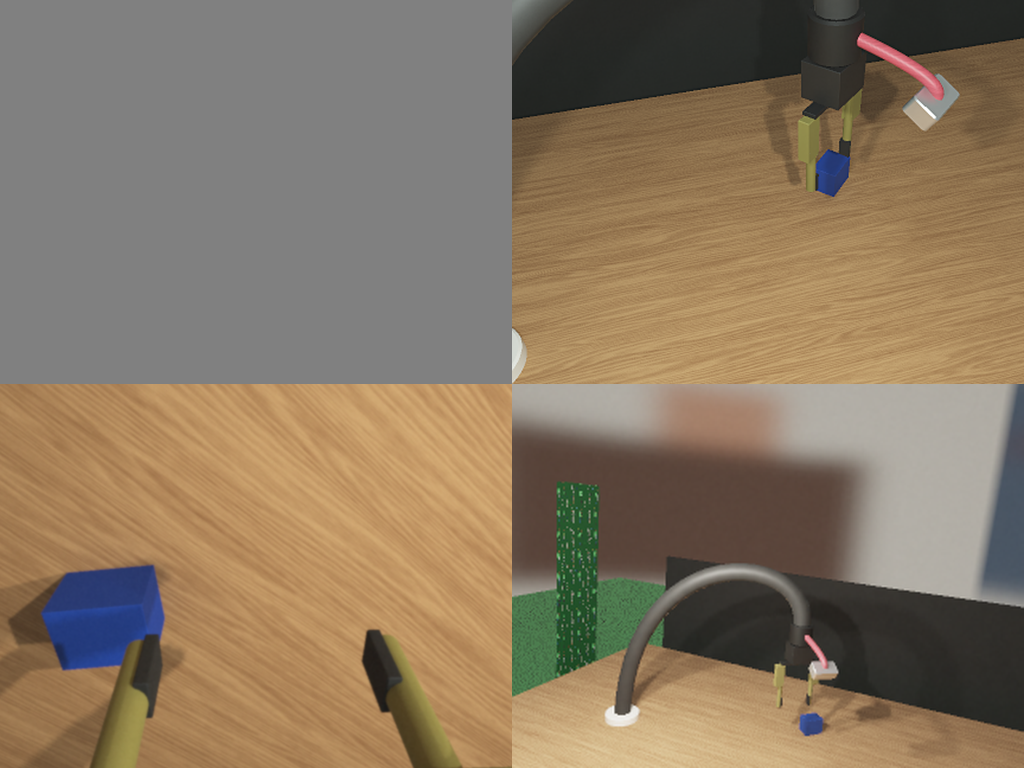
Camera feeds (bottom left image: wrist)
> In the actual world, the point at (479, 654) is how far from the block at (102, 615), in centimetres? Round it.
25 cm
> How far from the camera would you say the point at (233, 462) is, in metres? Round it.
0.24 m
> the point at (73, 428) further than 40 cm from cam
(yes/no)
No
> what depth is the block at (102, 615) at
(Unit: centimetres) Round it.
23 cm
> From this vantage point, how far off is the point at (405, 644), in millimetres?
310 mm
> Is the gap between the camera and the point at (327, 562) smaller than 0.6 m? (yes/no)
Yes
